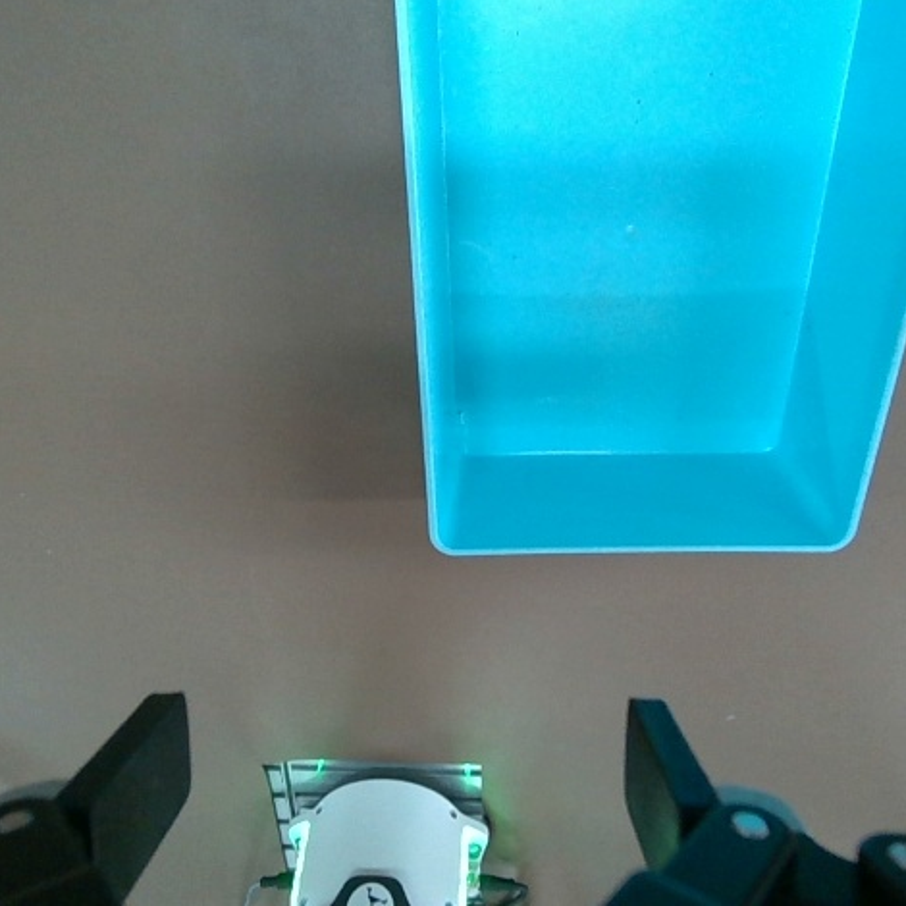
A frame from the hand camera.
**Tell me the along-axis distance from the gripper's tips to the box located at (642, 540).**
Roughly 0.260m ahead of the tips.

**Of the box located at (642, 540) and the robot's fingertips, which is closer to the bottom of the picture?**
The robot's fingertips are nearer the bottom of the picture than the box located at (642, 540).

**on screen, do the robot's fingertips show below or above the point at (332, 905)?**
The robot's fingertips appear above the point at (332, 905) in the 2D image.

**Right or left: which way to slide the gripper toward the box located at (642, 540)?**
Right.

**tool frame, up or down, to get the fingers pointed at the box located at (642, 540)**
Go down.

